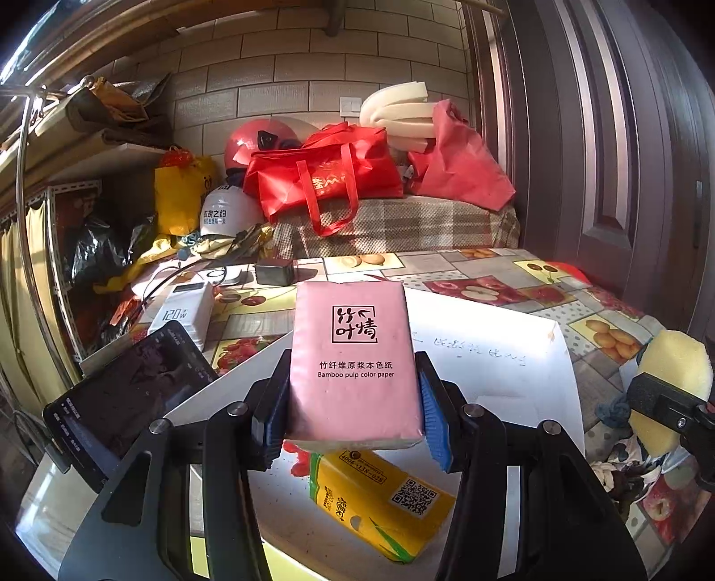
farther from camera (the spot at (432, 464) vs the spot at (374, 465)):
The spot at (432, 464)
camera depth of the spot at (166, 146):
65.9 centimetres
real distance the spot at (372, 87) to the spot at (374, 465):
114.2 centimetres
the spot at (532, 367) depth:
24.3 centimetres
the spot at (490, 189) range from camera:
66.0 centimetres
